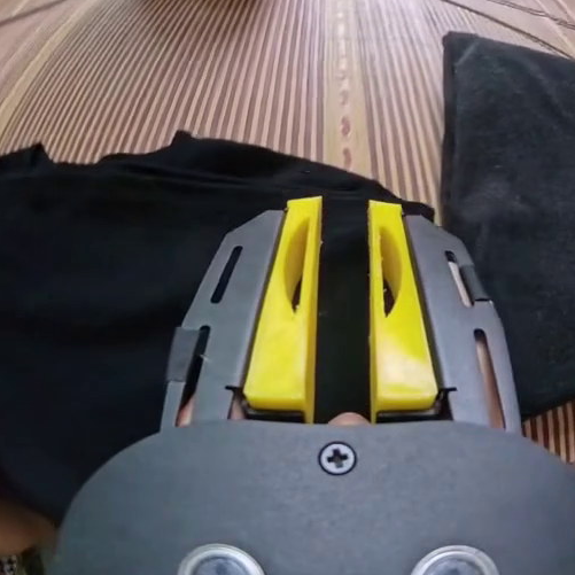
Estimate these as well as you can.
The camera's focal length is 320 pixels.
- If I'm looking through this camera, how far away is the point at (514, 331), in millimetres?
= 173
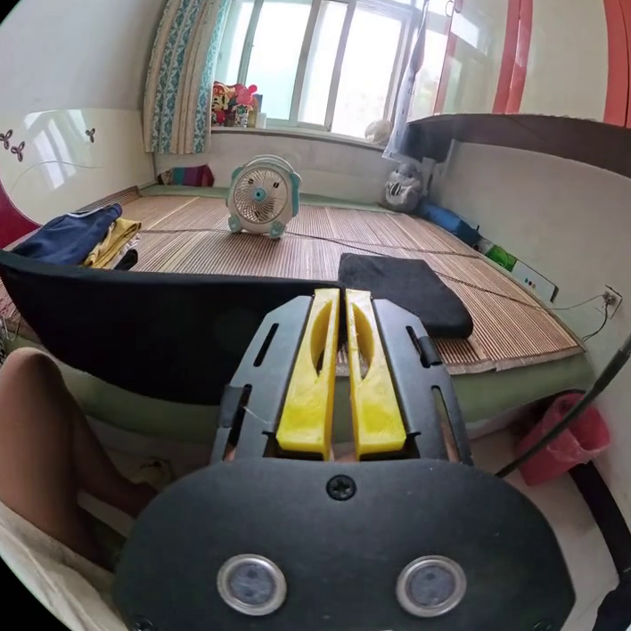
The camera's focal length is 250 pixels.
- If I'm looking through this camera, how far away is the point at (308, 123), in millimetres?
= 1803
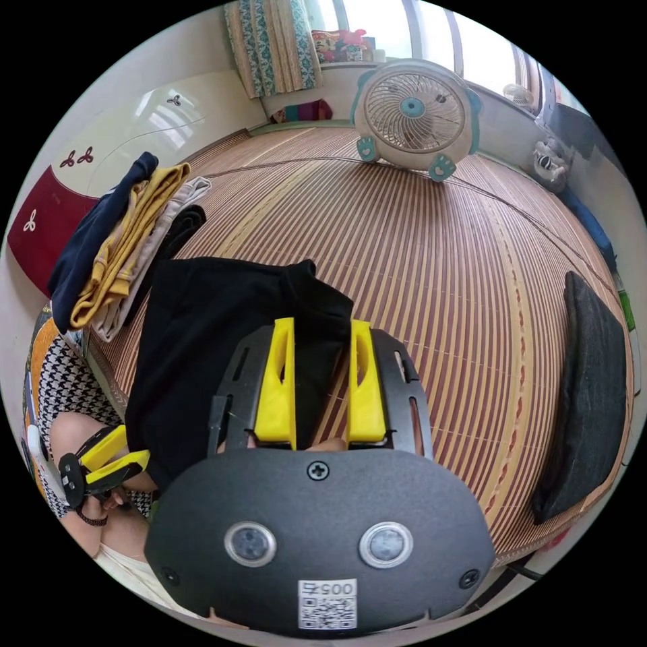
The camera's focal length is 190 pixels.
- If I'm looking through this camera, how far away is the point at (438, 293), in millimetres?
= 204
